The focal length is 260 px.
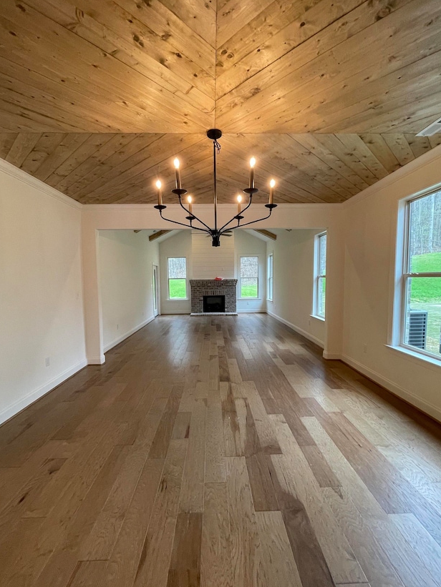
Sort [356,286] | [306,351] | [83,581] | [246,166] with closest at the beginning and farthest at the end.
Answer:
[83,581] < [246,166] < [356,286] < [306,351]

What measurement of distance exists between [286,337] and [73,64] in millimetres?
5523

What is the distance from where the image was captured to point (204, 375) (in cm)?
362

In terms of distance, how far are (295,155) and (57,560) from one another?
367cm

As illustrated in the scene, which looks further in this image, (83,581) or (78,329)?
(78,329)

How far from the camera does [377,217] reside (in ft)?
11.0

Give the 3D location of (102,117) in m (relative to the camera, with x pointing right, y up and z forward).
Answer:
(-1.00, 1.49, 2.19)

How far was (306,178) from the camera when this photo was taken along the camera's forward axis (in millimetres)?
3376

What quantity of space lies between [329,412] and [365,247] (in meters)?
2.28

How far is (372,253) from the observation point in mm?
3445

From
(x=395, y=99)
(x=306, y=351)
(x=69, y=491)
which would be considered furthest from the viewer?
(x=306, y=351)

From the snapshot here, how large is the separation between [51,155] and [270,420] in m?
3.48

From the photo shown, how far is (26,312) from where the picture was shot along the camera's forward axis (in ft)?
9.21

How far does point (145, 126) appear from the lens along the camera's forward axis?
2329mm

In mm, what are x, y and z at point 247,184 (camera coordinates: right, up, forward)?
(370, 1499, 3575)

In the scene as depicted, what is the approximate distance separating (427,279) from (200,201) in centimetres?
311

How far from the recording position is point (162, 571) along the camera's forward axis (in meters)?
1.19

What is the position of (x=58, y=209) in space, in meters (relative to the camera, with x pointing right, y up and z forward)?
(-2.17, 1.12, 3.44)

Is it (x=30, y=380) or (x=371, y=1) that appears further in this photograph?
(x=30, y=380)

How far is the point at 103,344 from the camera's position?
4.61 meters

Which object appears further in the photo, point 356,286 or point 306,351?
point 306,351

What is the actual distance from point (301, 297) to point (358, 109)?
178 inches

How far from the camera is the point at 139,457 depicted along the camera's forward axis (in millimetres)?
1988
